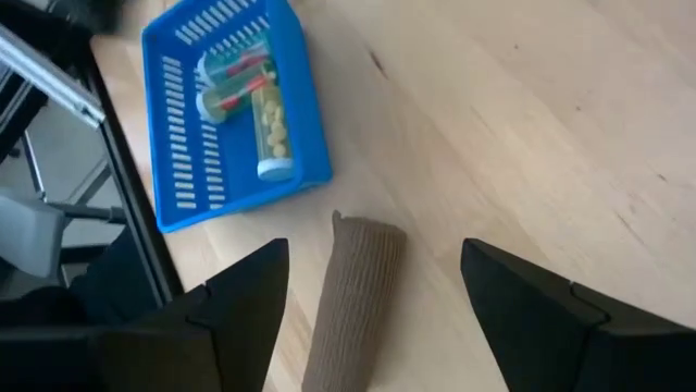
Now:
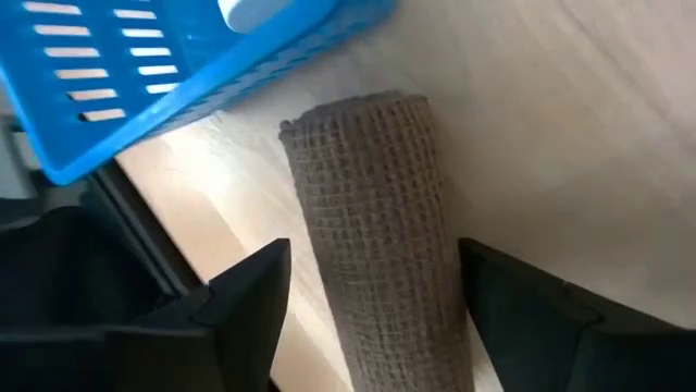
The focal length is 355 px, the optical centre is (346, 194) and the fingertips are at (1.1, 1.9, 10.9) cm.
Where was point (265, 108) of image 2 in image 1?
[265, 216]
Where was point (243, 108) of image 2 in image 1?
[253, 214]
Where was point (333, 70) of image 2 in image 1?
[301, 203]
